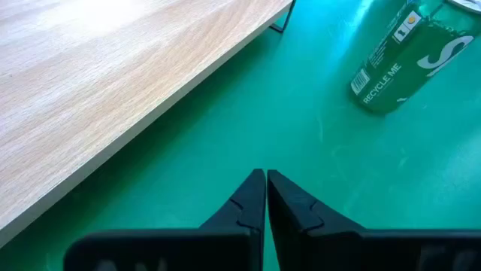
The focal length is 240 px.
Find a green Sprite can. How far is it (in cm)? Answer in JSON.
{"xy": [434, 26], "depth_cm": 19.8}
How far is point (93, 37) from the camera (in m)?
0.191
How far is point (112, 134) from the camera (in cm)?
14.6
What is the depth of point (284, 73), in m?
0.292
